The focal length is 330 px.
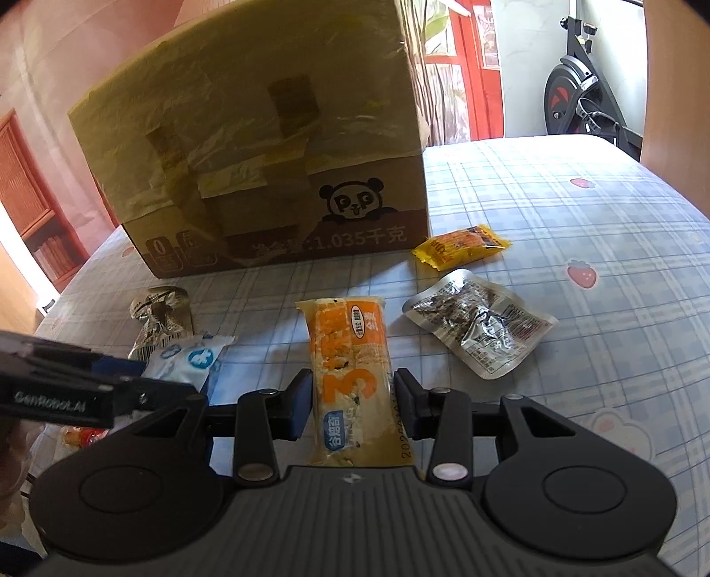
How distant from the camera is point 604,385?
137mm

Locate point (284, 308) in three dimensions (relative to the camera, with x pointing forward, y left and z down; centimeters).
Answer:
(24.5, 5.0, 1.0)

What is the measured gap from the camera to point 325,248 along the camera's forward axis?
26.8 centimetres

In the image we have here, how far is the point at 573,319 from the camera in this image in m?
0.173

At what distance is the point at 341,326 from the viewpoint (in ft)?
0.480

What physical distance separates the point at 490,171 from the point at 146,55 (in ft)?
1.159

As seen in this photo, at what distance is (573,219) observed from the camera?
24.0cm

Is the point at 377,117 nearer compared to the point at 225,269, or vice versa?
the point at 377,117

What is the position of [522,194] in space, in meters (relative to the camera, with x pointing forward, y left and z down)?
(0.285, -0.170, -0.100)

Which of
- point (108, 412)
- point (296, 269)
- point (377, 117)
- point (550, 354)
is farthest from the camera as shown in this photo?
point (296, 269)

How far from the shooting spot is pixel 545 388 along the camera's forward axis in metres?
0.150

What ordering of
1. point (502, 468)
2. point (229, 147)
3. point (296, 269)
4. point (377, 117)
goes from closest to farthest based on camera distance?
point (502, 468) → point (377, 117) → point (229, 147) → point (296, 269)

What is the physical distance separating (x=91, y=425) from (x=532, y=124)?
1.775 metres

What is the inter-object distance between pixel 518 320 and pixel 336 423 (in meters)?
0.121

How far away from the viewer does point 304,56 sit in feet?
0.528

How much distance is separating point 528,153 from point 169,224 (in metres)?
0.423

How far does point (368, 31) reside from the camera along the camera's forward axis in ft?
0.484

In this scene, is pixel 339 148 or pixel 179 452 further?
pixel 339 148

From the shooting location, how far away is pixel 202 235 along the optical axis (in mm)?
271

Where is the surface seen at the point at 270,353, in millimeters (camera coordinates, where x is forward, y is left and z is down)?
(216, 54, 39)

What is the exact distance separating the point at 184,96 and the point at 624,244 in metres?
0.359

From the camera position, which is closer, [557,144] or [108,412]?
[108,412]

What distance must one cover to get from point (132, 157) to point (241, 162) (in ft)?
0.353
